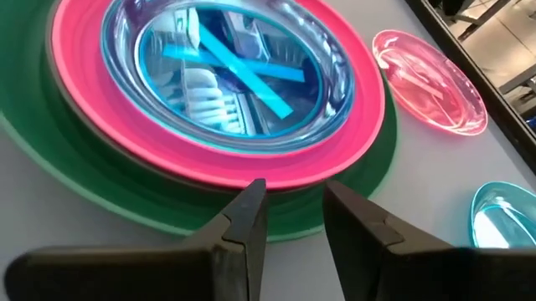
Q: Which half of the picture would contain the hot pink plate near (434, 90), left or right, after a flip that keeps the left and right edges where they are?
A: right
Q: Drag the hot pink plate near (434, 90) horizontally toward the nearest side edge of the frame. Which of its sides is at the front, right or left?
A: right
